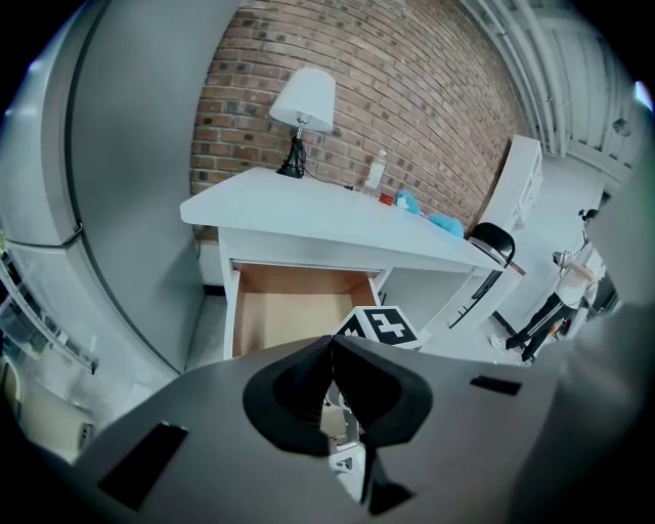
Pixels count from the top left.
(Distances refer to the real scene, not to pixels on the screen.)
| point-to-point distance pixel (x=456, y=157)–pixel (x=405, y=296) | 99.5 centimeters |
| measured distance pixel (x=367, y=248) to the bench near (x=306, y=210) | 12.2 centimeters |
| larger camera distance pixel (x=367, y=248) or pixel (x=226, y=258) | pixel (x=367, y=248) |
